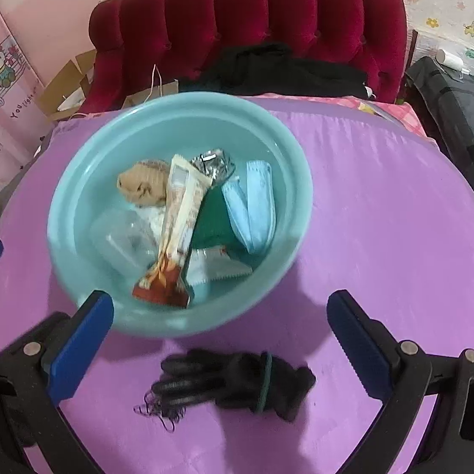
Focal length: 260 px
Query: What's the distance to the black glove near (x=235, y=383) from the camera position? [cm]
Result: ~19.2 cm
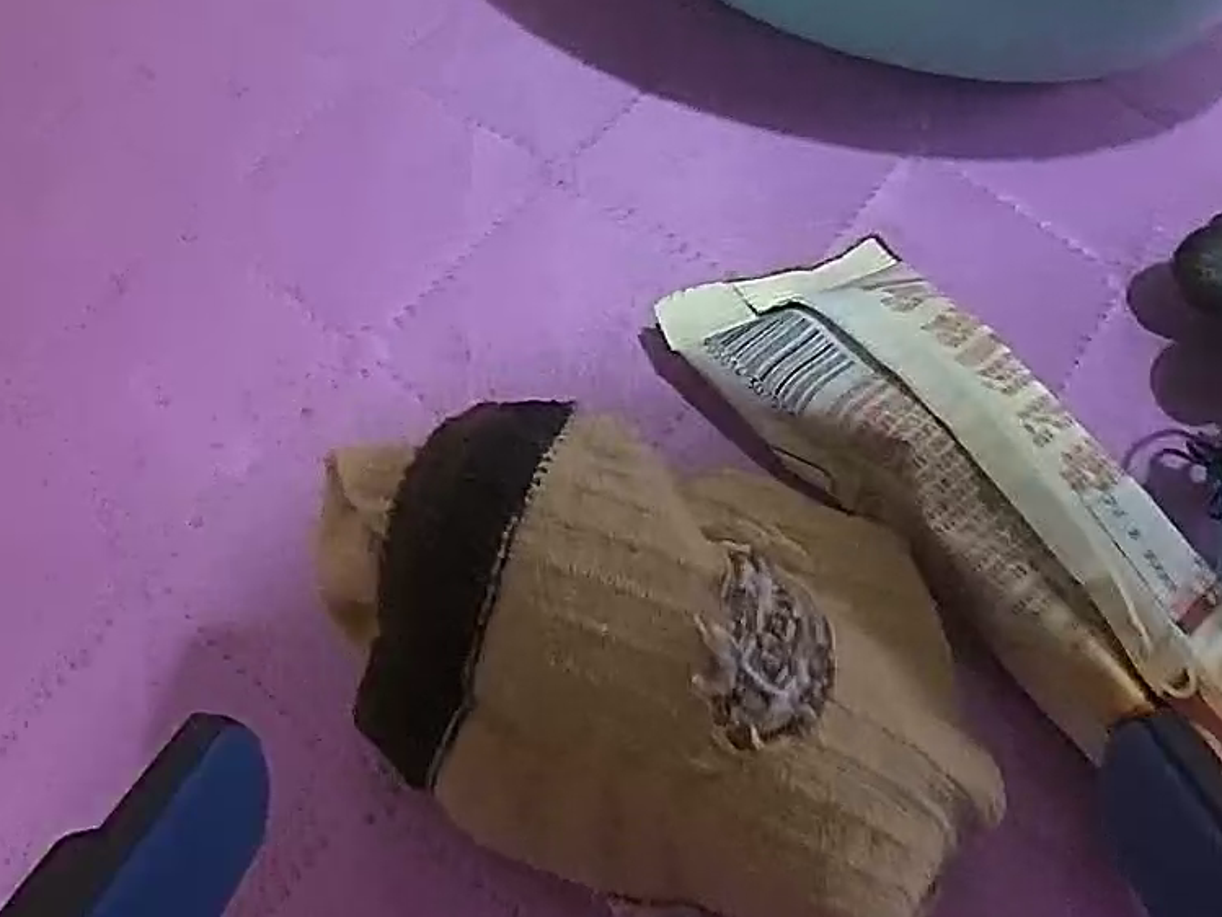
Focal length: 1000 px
Query: What's the distance to the purple table cover near (x=43, y=221) from the camera position? [cm]
Result: ~20.0 cm
